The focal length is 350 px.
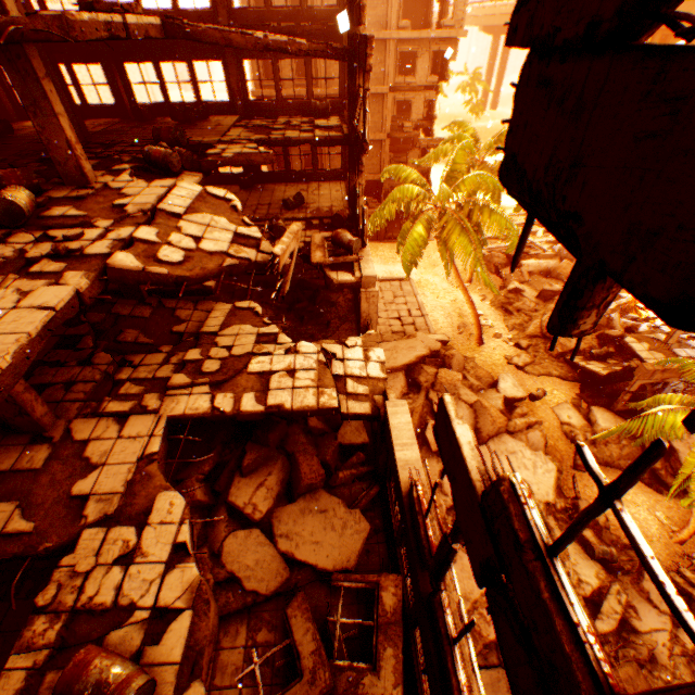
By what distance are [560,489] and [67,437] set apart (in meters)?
18.6

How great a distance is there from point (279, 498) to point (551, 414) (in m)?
16.2

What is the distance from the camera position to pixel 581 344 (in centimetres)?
2103

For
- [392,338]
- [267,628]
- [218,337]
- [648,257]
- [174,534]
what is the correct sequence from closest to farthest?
[648,257]
[174,534]
[267,628]
[218,337]
[392,338]

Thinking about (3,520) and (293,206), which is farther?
(293,206)

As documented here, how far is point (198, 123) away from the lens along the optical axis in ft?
48.2

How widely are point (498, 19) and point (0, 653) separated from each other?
3678 inches

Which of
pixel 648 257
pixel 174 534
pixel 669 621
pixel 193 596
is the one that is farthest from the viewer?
pixel 669 621

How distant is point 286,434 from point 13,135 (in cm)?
1574

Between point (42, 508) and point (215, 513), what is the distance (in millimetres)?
3097

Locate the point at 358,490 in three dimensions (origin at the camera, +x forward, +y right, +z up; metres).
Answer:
(8.70, 0.29, -3.58)

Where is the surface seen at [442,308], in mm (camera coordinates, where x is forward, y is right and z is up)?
(25812, 7058, 2864)

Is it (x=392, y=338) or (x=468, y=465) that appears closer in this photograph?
(x=468, y=465)

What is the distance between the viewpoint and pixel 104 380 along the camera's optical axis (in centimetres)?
808

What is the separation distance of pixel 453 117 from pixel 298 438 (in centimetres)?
8943

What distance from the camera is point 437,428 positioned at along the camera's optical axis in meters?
3.89

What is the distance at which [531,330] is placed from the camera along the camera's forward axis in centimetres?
2266

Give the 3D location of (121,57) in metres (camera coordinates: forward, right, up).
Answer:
(14.45, -9.42, 12.08)

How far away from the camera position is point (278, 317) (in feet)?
44.0

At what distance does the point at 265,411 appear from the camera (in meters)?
7.37

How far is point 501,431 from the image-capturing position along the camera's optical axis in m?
16.5

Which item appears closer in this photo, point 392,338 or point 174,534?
point 174,534

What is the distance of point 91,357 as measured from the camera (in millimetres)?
8680
